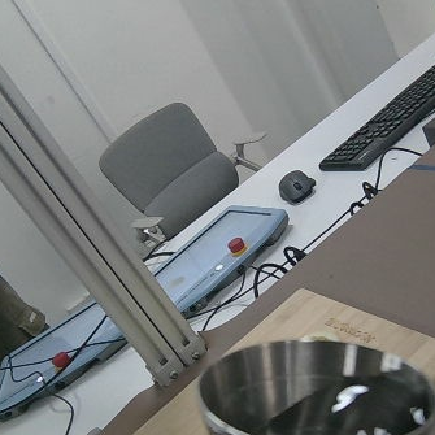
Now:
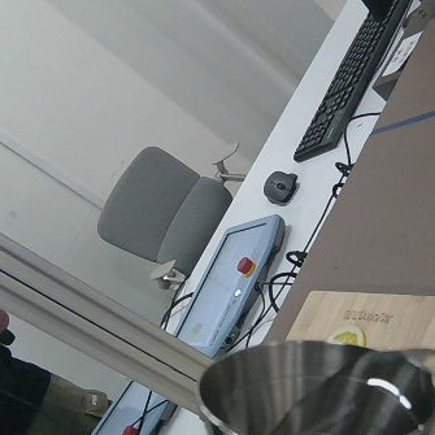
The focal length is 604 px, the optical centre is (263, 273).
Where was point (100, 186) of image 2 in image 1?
[118, 120]
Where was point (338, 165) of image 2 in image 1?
[365, 185]
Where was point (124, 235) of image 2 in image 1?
[122, 175]
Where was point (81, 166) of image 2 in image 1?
[107, 94]
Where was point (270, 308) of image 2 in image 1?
[248, 292]
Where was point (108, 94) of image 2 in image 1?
[161, 37]
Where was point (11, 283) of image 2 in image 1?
[20, 160]
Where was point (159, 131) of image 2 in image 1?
[194, 92]
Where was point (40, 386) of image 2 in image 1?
out of view
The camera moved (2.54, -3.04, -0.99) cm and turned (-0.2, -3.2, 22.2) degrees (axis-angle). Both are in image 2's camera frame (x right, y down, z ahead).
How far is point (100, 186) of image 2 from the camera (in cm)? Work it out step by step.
In image 1: (118, 120)
Lens distortion: small
With the camera's turn undone = (118, 120) rotated by (0.2, 3.2, -22.2) degrees = (106, 179)
Disparity in y = 179 - 186 = -7 px, too small to triangulate
Depth by eye ≈ 256.3 cm
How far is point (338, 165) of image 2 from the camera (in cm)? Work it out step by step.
In image 1: (365, 185)
Lens distortion: small
With the camera's turn undone = (365, 185) rotated by (0.2, 3.2, -22.2) degrees = (357, 143)
Disparity in y = 143 - 165 = -22 px
Pixels from centre = 143 - 273 = -130 px
Depth = (focal length × move down - pixels from centre × move ahead) / disparity = (604 × (-3.04) - (-130) × (-0.99)) / (-22) = (-1836.16 - 128.7) / (-22) = -1964.86 / (-22) = 89.3 cm
